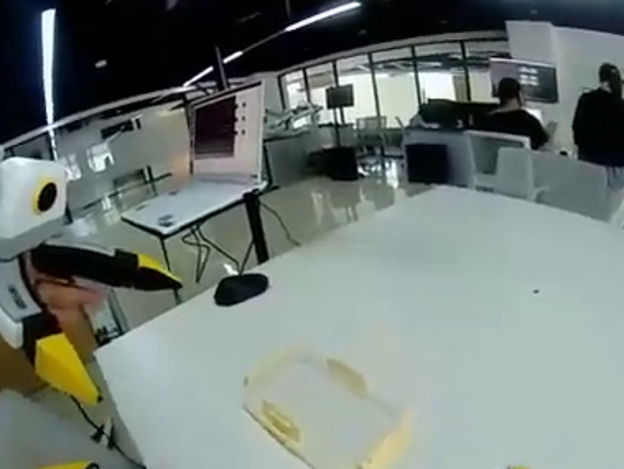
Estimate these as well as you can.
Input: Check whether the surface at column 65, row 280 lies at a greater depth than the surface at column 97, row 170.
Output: No
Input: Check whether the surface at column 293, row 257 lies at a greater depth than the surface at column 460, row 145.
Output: No
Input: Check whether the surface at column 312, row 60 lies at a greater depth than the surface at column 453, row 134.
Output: Yes
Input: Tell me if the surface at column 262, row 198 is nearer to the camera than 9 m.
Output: Yes
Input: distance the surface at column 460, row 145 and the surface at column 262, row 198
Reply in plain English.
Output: That's roughly 2.70 m.
